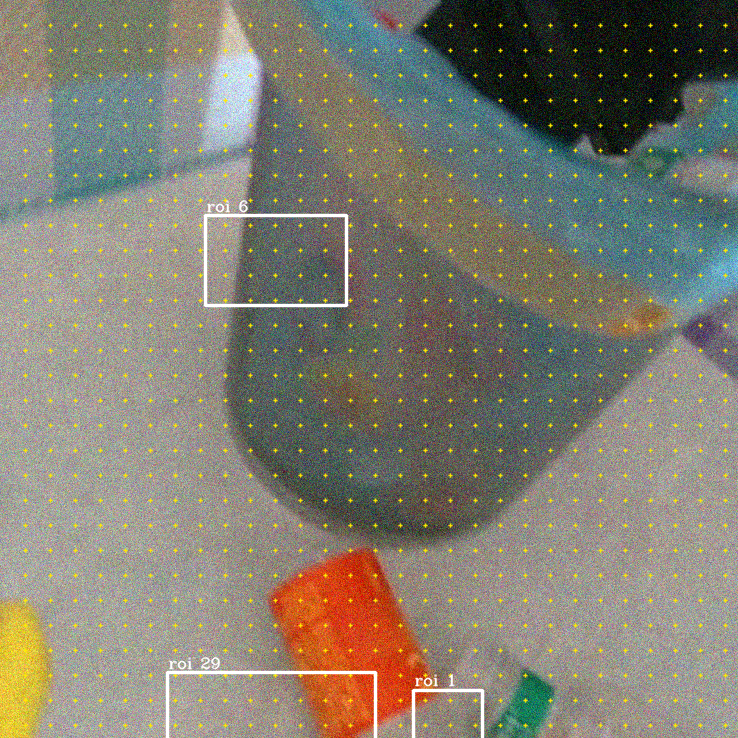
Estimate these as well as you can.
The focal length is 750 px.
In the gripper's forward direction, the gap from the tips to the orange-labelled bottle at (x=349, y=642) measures 17.7 cm.
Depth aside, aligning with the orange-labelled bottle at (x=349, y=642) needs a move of 2.6 cm to the left and 18.8 cm down.
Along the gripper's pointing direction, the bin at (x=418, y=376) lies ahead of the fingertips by 21.1 cm.
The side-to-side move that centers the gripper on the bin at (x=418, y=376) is 0.5 cm to the right.
